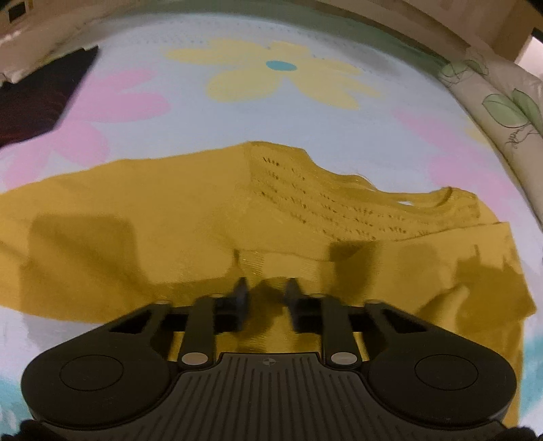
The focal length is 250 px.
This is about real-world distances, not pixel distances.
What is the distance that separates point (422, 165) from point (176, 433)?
1.095 feet

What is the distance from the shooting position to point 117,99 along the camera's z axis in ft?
0.755

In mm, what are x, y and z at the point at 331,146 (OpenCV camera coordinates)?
(64, -84, 248)

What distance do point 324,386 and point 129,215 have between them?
0.164 meters

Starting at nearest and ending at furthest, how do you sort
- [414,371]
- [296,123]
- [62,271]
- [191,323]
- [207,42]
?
[414,371] < [191,323] < [62,271] < [296,123] < [207,42]

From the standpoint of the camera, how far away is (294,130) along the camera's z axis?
249 mm

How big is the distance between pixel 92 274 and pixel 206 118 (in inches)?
7.13

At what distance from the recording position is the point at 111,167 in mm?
179

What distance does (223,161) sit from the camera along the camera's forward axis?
20.4 centimetres

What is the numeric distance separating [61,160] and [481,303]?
0.416 meters

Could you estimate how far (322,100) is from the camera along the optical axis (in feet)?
0.972

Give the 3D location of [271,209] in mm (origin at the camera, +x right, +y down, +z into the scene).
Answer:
(1, -13, 187)

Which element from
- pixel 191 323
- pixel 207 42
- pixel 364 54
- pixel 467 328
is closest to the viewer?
pixel 191 323

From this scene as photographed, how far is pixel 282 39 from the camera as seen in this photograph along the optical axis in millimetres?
400

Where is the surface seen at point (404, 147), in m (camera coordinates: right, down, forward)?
(0.171, -0.102, 0.279)

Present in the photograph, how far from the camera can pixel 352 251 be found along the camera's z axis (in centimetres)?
18.0

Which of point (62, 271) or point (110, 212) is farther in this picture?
point (110, 212)

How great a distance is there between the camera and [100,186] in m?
0.167

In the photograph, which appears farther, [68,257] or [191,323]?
[68,257]

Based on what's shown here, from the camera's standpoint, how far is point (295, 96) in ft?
0.946

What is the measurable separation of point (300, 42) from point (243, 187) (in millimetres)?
414

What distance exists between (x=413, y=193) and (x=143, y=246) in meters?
0.253
